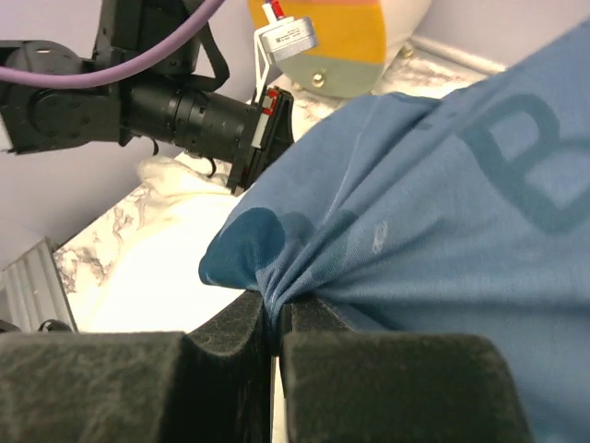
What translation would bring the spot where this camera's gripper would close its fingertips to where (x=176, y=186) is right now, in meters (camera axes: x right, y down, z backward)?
(-0.102, -0.051, -0.180)

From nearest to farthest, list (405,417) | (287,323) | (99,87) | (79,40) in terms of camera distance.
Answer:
1. (405,417)
2. (287,323)
3. (99,87)
4. (79,40)

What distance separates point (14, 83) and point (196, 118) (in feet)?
0.389

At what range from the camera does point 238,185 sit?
316 mm

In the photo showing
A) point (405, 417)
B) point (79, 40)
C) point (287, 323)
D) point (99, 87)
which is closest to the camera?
point (405, 417)

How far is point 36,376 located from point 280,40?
0.300 meters

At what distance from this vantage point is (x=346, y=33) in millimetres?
481

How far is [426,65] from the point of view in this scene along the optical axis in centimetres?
60.5

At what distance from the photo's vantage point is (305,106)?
63.8 centimetres

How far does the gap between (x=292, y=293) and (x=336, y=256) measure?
0.025 metres

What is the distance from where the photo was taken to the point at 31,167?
577 millimetres

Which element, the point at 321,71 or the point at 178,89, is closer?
the point at 178,89

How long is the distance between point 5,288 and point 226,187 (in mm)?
567

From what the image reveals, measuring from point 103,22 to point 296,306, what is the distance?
0.278 m

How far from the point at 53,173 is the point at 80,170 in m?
0.041

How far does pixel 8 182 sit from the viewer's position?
1.869 ft

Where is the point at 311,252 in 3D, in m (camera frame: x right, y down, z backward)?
(0.005, 0.010, -0.120)

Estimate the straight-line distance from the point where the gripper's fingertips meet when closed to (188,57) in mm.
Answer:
210

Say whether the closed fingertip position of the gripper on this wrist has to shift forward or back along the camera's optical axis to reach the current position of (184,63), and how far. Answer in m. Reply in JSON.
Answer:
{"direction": "forward", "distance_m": 0.130}

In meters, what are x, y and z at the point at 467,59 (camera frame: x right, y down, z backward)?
(0.276, -0.264, -0.579)

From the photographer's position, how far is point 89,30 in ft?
1.688

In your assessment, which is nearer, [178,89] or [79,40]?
[178,89]

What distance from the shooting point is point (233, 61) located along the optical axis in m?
0.668

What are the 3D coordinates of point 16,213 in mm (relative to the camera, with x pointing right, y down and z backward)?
(-473, -16, -604)

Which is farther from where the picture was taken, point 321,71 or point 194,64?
point 321,71

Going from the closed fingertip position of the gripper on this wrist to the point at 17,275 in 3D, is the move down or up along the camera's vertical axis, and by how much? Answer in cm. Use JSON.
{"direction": "down", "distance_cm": 7.5}

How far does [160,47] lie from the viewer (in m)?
0.244
